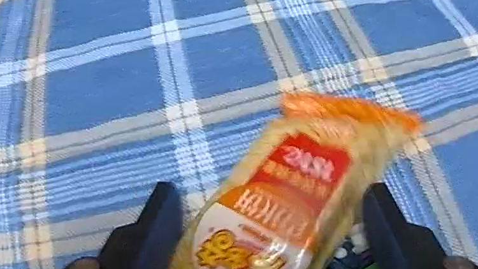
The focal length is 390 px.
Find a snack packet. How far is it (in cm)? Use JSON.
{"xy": [253, 252], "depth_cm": 10.0}
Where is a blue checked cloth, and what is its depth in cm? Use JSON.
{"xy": [86, 76], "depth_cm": 16.0}
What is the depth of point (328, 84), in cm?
16.6
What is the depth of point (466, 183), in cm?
14.3
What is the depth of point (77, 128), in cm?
14.5
